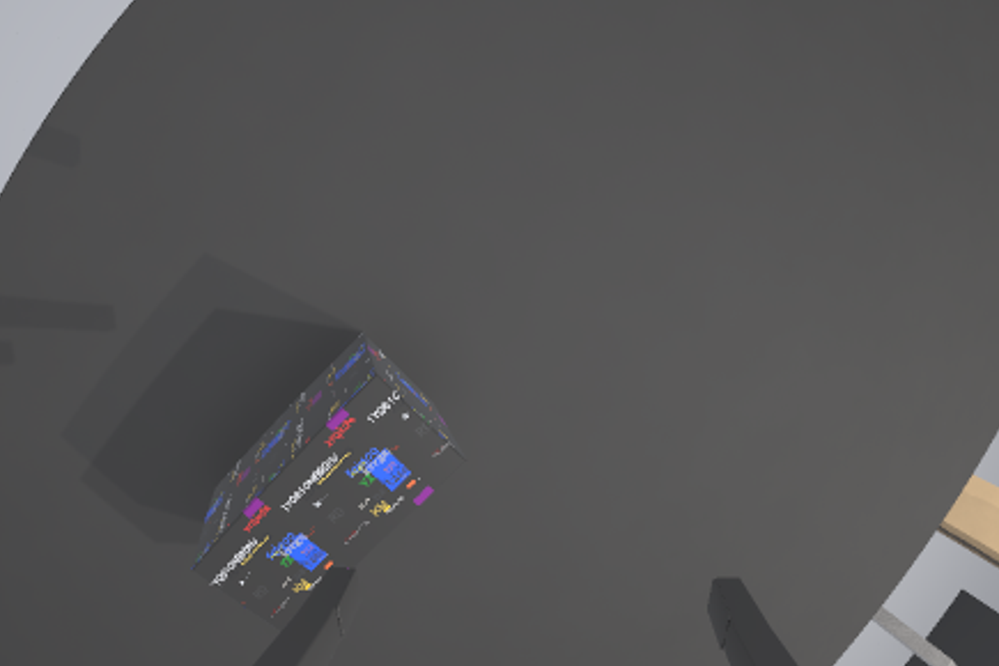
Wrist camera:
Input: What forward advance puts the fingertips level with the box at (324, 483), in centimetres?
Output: Approximately 8.1 centimetres.
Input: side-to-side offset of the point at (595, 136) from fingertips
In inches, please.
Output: 1.1 inches to the right, roughly.
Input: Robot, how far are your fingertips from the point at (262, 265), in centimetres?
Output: The point at (262, 265) is 20.9 centimetres away.
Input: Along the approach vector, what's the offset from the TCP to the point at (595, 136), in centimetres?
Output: About 20.8 centimetres.
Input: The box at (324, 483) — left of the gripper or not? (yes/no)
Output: Yes.
